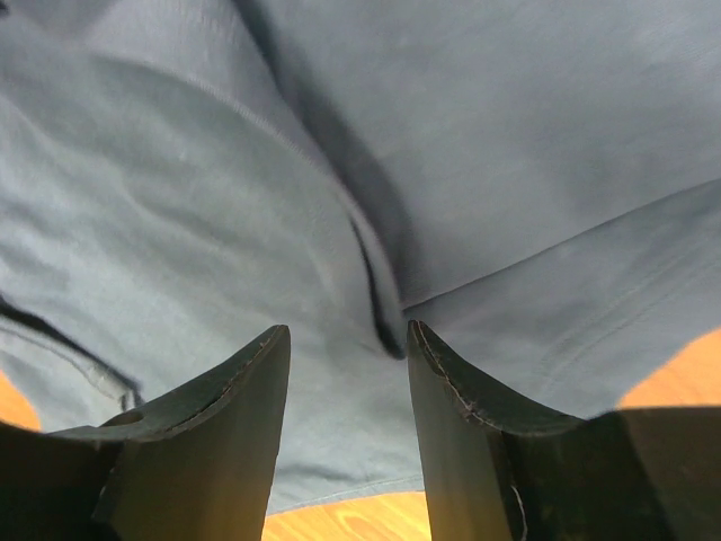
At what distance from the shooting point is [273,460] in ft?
0.398

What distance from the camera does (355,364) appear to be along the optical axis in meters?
0.182

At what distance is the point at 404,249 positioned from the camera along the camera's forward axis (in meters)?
0.149

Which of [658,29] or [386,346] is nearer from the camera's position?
[658,29]

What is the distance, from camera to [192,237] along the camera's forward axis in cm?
16.9

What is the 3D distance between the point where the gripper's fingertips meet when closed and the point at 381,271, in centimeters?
2.3

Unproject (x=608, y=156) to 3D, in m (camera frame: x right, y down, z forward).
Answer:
(0.066, -0.032, 0.119)

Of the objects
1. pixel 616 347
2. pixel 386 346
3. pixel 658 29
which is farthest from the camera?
pixel 386 346

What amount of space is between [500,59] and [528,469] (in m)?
0.104

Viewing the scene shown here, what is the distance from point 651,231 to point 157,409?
132mm

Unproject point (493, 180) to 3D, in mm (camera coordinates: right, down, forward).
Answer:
(38, -27, 129)

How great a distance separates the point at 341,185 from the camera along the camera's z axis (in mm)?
143

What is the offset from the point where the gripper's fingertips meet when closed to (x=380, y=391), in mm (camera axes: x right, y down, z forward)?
(12, 30, 36)

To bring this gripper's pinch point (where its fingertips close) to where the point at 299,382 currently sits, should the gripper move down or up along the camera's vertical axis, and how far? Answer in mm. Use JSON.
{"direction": "down", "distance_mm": 29}

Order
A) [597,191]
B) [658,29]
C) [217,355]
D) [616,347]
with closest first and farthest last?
[658,29] → [597,191] → [616,347] → [217,355]

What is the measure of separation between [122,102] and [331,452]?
17.2 centimetres

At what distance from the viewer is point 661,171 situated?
117mm

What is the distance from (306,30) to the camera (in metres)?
0.124

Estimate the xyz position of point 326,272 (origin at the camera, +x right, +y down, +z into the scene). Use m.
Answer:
(-0.013, -0.001, 0.160)

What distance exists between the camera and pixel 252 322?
18.5 centimetres

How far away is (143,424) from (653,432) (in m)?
0.069

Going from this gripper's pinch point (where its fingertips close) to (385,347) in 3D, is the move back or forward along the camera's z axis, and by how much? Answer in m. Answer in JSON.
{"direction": "forward", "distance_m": 0.022}

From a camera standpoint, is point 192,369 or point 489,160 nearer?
point 489,160

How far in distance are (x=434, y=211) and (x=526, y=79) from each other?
44mm

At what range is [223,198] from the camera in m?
0.157

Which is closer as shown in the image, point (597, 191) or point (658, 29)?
point (658, 29)

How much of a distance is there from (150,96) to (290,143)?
53 mm
